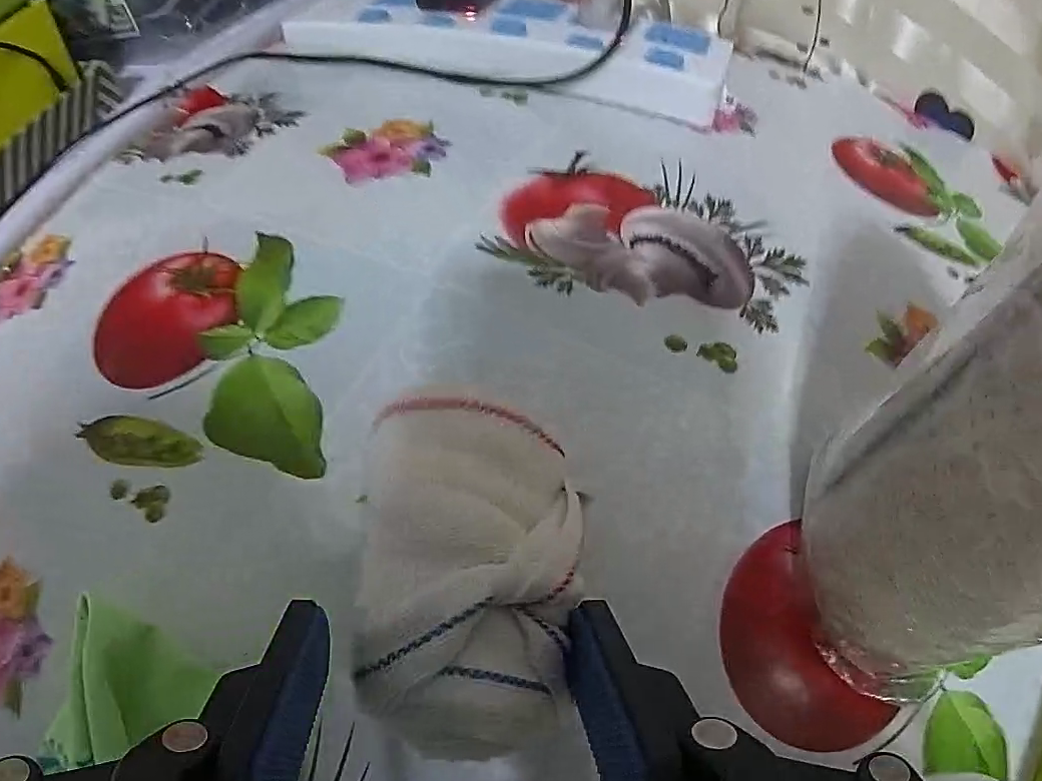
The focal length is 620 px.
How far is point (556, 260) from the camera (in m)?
0.209
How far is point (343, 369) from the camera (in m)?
0.194
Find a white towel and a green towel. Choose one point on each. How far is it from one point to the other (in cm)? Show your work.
White towel: pixel (471, 557), depth ≈ 11.1 cm
Green towel: pixel (131, 683), depth ≈ 13.0 cm
Difference across the image ≈ 8.9 cm
Depth difference = 13.0 - 11.1 = 1.9 cm
Straight-line distance = √(difference across the image² + depth difference²) = √(8.9² + 1.9²) = 9.1 cm
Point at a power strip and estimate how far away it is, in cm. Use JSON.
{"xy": [671, 68], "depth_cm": 23.5}
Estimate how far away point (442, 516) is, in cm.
11.5
